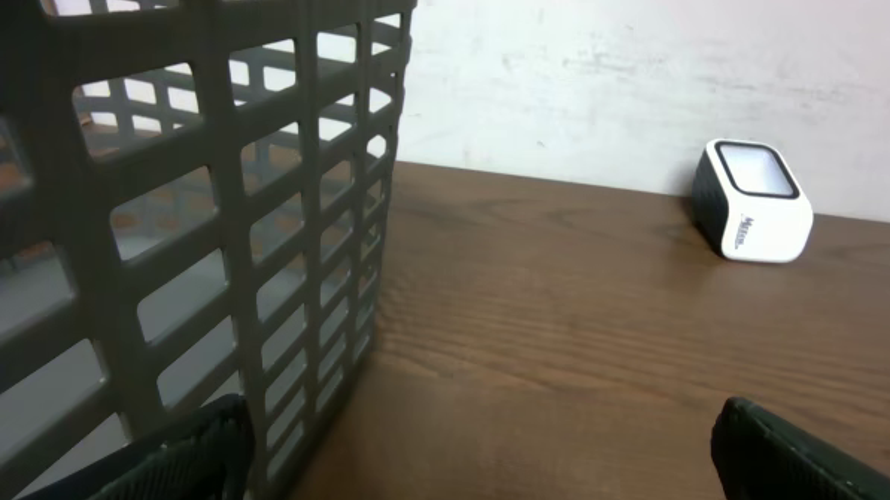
How far is the white barcode scanner from the end of the gripper fingers in inches? 17.7 inches
